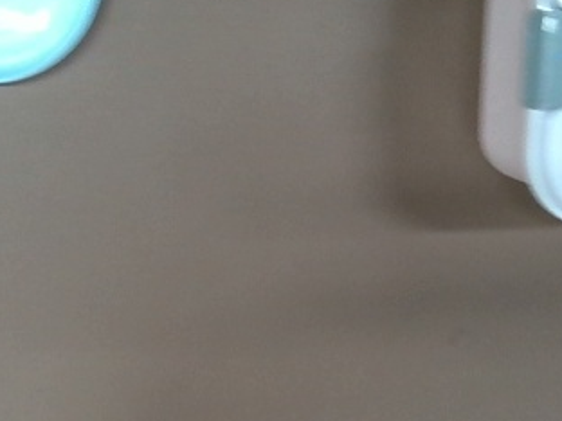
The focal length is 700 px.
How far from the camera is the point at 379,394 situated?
0.676 m

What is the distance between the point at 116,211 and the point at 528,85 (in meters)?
0.345

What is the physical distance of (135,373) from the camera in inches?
24.86

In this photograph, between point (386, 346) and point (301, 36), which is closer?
point (301, 36)

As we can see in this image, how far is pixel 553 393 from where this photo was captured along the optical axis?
2.320 feet

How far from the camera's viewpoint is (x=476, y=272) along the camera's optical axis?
0.670 metres

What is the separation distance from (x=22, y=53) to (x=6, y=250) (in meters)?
0.166

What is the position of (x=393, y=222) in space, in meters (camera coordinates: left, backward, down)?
(-0.104, -0.648, 0.012)

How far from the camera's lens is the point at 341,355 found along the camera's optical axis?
66.2 cm

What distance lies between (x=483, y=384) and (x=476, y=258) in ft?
0.435

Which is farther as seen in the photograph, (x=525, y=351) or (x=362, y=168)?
(x=525, y=351)

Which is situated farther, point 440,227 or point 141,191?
point 440,227

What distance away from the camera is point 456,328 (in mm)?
677

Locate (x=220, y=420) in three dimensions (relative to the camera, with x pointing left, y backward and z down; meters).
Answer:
(0.058, -0.653, 0.201)

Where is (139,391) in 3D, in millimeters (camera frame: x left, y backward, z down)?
(131, -635, 168)

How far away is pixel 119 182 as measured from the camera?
1.974ft

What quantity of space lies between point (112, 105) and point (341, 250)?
0.239 meters

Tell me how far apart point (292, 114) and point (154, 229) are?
6.20 inches

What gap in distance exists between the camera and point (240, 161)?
24.23 inches

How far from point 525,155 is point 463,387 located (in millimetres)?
286

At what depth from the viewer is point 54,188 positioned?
594 mm
